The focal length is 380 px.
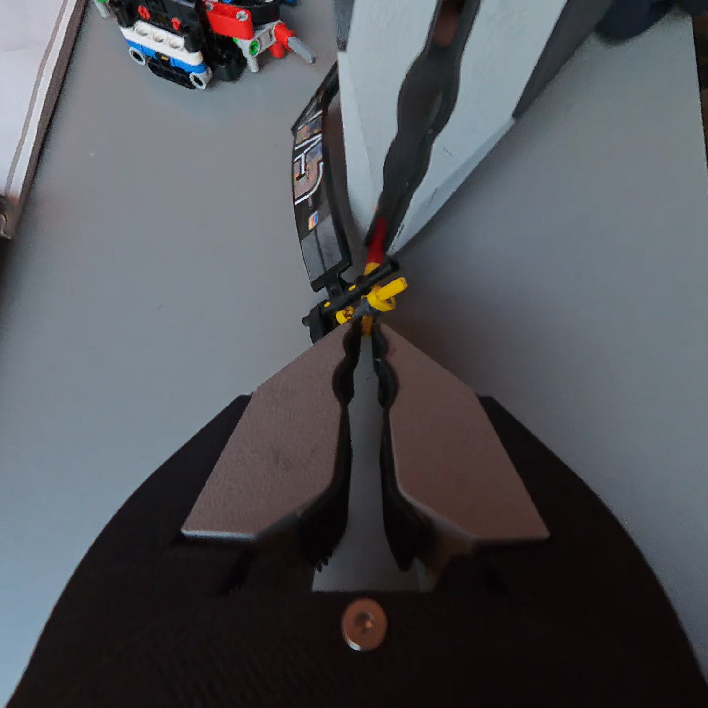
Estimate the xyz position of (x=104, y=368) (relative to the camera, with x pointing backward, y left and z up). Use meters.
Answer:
(-0.162, 0.103, -0.006)

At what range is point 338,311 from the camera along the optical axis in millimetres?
147

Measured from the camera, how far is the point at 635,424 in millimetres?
161

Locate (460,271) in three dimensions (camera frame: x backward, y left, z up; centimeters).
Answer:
(-17.6, -5.1, 3.9)

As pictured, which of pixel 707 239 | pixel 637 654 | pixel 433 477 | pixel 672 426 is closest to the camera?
pixel 637 654

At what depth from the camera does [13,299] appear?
16.8cm

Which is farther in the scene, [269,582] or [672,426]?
[672,426]

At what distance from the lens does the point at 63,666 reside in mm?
50

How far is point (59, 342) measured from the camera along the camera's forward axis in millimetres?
164

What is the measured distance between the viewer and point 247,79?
0.646ft

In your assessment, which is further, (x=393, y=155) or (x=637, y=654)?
(x=393, y=155)

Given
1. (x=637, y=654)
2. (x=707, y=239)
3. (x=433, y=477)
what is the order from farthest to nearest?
(x=707, y=239) > (x=433, y=477) > (x=637, y=654)

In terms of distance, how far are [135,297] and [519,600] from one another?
17.7 cm

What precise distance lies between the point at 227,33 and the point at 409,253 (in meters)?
0.129

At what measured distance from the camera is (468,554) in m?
0.061

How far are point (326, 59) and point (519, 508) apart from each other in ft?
0.754

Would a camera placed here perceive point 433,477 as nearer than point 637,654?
No

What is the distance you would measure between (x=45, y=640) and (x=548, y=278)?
0.649 ft

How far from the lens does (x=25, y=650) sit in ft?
0.452

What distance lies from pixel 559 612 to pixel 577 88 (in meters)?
0.251

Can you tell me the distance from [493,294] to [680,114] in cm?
15.3

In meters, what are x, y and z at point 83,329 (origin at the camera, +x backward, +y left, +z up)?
(-0.165, 0.114, 0.010)

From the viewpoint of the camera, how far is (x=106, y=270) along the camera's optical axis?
17.2 cm
